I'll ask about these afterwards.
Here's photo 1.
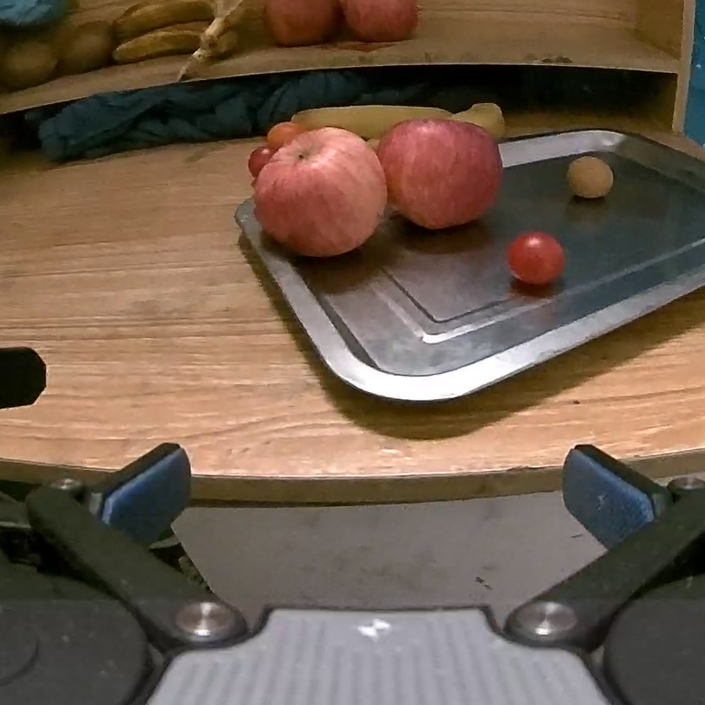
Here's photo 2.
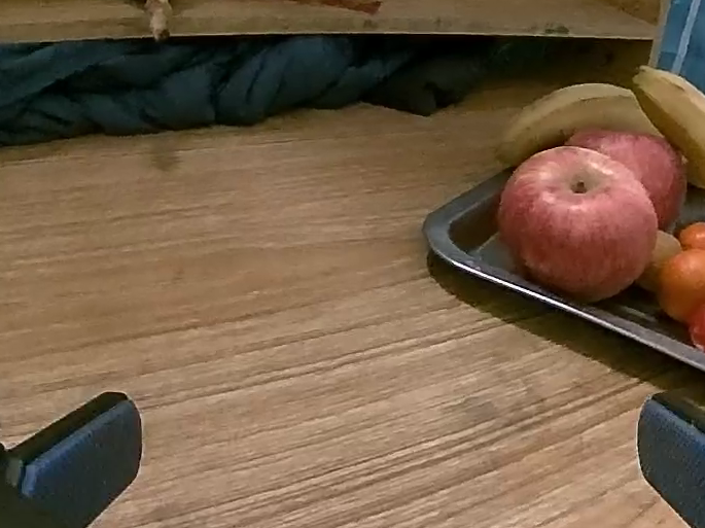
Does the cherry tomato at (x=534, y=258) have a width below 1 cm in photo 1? No.
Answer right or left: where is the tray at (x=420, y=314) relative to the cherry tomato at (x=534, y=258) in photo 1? Left.
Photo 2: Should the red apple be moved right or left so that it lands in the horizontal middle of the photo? Left.
